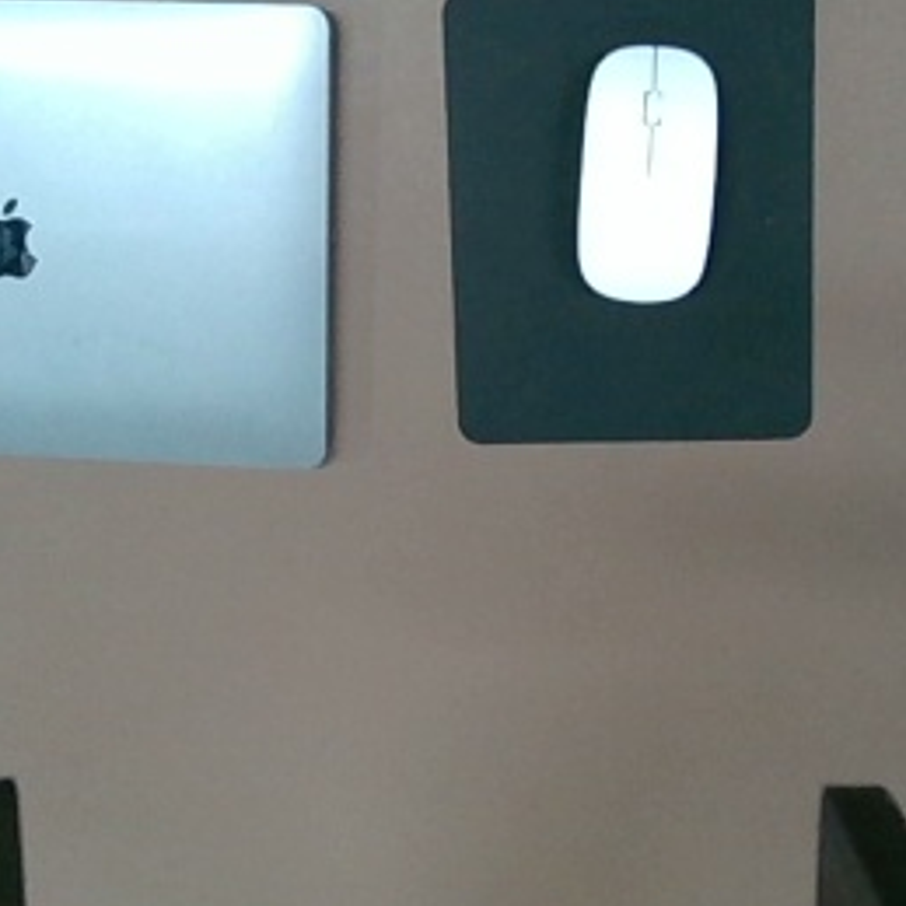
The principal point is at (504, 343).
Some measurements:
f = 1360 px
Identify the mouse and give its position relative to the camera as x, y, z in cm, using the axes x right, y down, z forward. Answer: (6.5, -10.7, 59.4)
